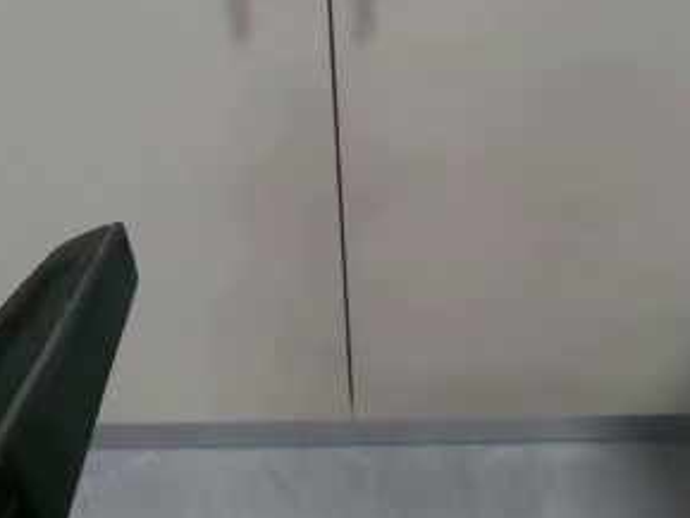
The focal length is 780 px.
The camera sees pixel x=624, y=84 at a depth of 0.534 m.
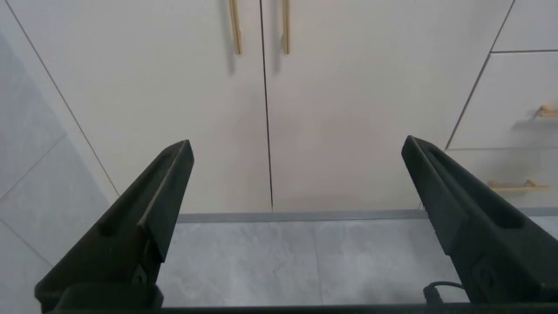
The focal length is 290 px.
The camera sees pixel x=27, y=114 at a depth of 0.510 m.
